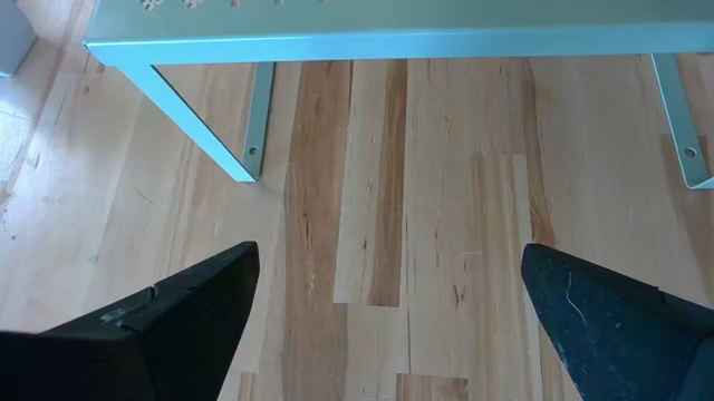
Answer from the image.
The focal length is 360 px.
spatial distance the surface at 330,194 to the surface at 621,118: 0.228 meters
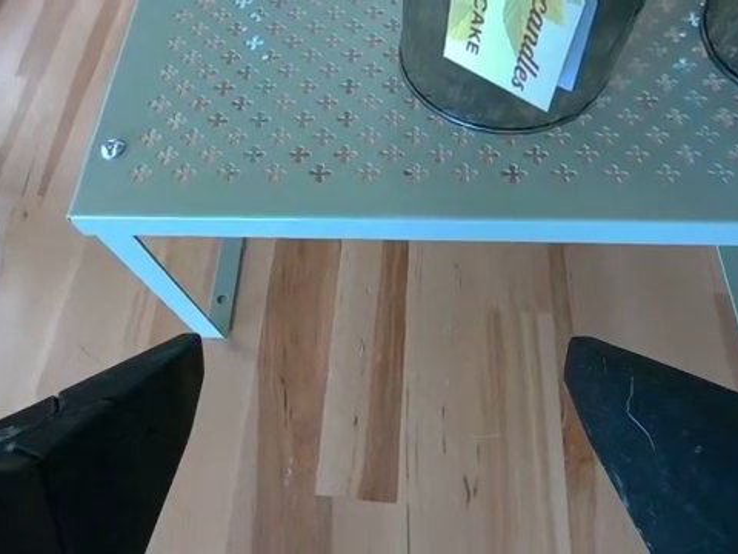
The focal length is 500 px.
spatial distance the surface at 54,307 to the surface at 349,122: 0.257 meters
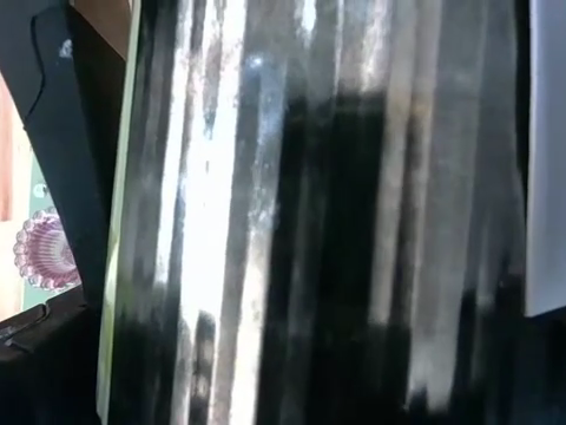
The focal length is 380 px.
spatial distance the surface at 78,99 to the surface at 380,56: 0.052 meters
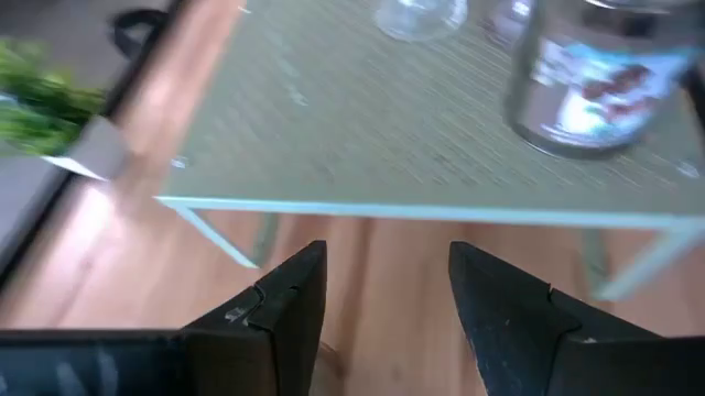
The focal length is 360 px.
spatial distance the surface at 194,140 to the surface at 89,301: 0.256 meters
